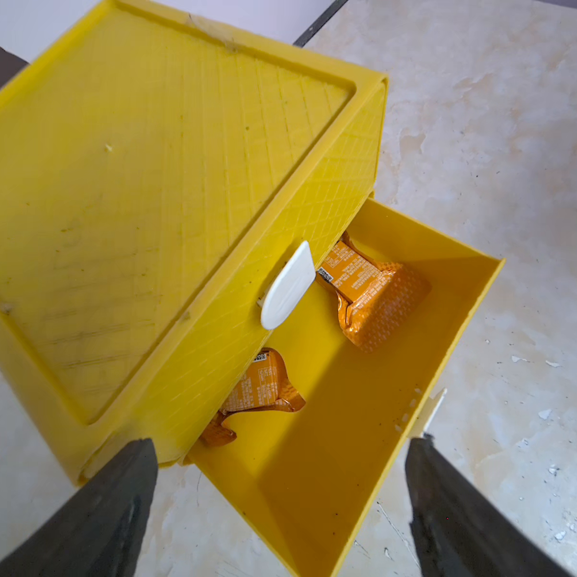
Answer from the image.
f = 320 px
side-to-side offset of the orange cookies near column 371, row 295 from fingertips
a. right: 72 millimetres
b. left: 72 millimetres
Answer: a
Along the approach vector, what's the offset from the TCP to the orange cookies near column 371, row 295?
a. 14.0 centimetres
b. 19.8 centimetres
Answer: a
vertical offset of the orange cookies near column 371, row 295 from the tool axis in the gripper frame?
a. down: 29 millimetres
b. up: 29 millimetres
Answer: a
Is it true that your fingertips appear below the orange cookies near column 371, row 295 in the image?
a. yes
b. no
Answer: a
